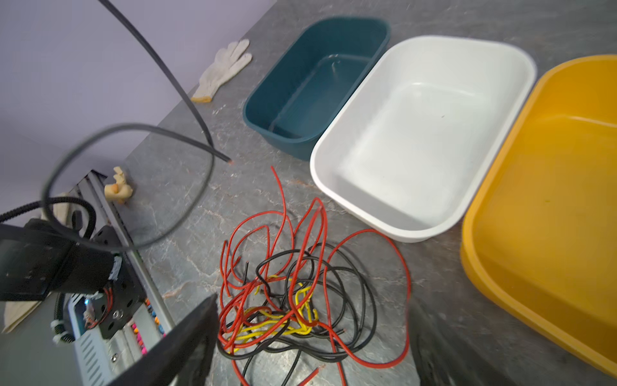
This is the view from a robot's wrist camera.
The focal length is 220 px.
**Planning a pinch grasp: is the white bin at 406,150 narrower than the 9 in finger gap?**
yes

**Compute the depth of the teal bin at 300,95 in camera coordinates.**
41 cm

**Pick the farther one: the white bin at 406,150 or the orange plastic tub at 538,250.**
the white bin

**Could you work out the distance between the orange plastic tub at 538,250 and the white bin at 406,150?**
16 cm

